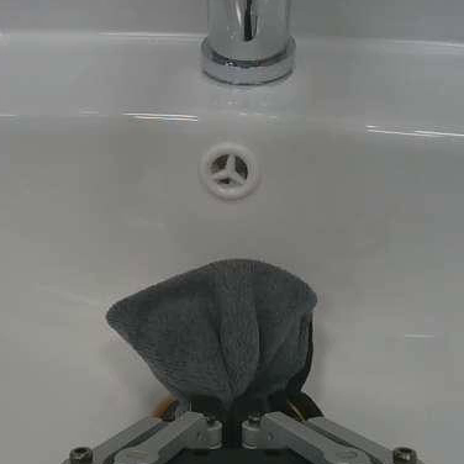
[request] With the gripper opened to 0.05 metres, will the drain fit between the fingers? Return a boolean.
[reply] True
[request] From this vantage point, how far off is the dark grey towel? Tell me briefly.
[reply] About 0.18 metres from the camera.
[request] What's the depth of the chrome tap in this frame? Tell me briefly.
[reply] Looks like 0.22 metres.
